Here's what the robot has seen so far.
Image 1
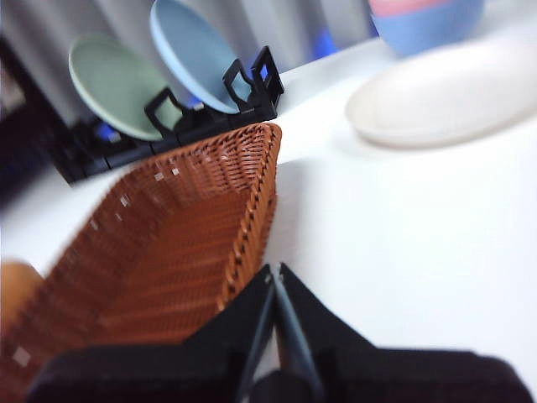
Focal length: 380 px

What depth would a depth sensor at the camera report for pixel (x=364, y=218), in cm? 31.1
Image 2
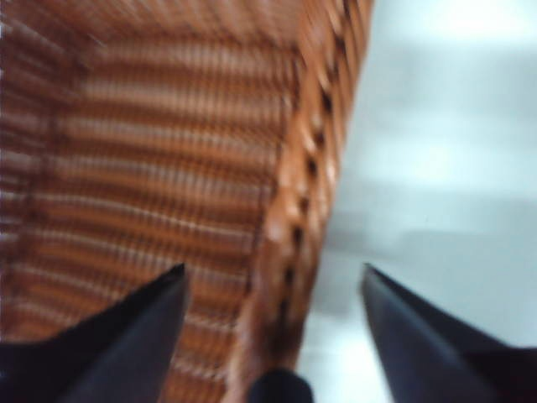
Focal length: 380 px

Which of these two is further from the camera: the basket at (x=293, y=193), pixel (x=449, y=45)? pixel (x=449, y=45)
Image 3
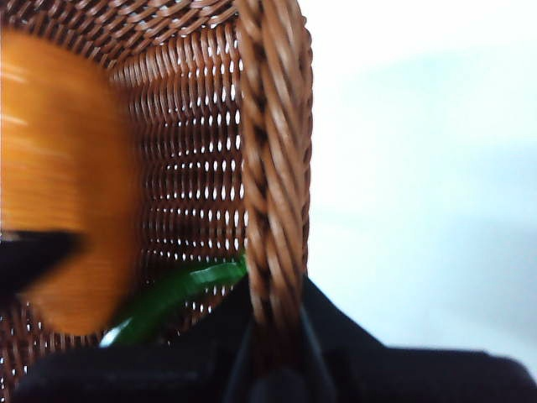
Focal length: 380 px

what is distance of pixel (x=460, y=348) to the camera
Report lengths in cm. 24.9
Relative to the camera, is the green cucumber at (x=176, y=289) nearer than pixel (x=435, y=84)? Yes.
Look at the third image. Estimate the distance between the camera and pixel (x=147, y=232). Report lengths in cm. 22.1
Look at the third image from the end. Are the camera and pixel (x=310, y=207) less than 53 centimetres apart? Yes.
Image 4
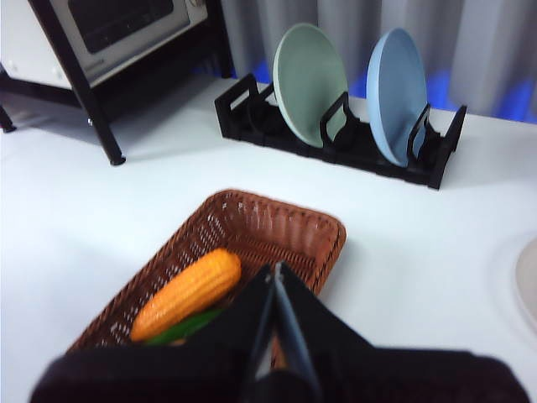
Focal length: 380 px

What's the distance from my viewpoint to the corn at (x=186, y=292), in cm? 40.9
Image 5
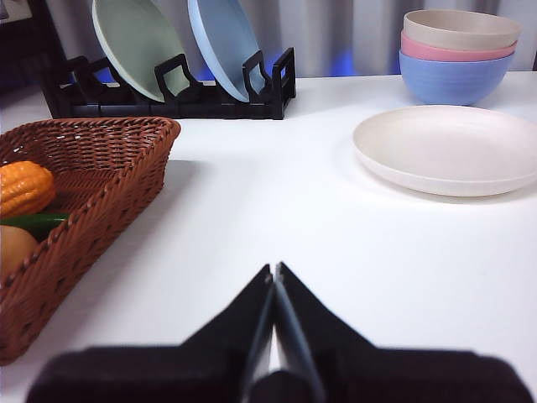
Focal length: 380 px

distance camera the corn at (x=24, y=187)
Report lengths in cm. 33.1
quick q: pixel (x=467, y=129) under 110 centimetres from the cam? Yes.
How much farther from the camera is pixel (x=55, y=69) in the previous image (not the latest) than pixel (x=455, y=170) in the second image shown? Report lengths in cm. 43.1
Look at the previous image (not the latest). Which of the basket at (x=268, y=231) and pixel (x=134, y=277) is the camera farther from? basket at (x=268, y=231)
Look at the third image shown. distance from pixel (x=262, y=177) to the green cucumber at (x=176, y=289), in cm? 12.0
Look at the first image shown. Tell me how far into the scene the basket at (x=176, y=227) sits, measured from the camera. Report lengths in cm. 40.7
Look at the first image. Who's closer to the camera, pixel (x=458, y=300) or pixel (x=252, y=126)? pixel (x=458, y=300)
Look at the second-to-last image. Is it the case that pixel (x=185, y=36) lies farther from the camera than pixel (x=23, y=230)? Yes.
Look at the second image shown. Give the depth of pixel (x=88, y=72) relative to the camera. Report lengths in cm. 21.9
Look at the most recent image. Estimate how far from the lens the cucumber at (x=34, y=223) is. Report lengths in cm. 30.9
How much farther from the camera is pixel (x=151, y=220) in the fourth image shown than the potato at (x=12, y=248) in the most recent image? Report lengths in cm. 32.9
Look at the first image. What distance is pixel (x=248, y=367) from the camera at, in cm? 7.6
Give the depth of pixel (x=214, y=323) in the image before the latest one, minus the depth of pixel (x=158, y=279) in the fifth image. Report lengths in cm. -20.9
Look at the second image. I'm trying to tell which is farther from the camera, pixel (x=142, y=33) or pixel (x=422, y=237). pixel (x=142, y=33)
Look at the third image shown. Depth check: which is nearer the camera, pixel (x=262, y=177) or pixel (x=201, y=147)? pixel (x=262, y=177)
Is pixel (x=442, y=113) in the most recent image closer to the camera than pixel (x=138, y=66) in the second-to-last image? Yes.
